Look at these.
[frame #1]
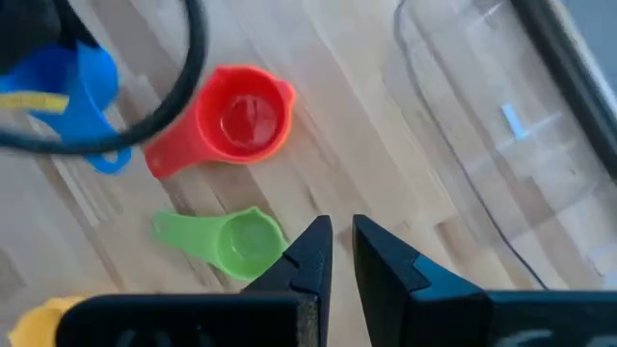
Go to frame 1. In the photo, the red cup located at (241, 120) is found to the left of the gripper.
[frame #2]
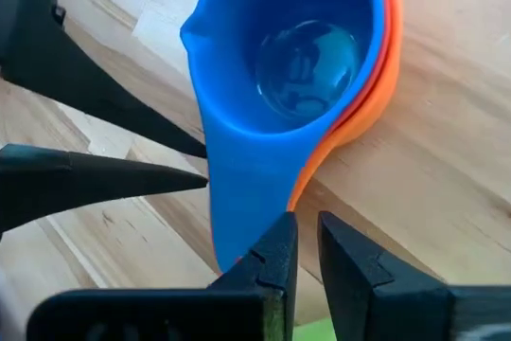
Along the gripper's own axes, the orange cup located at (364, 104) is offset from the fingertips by 0.018 meters right, 0.041 meters up and 0.008 meters forward.
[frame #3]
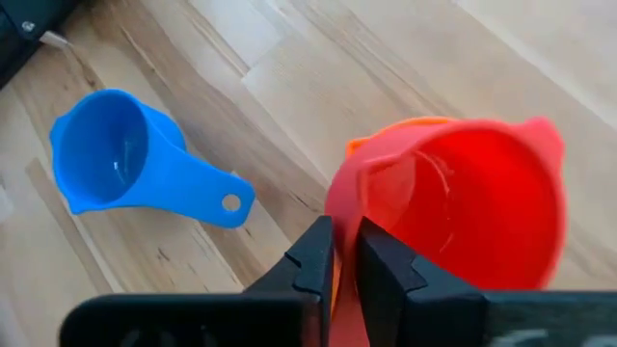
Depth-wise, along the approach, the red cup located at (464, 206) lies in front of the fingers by 0.033 meters.
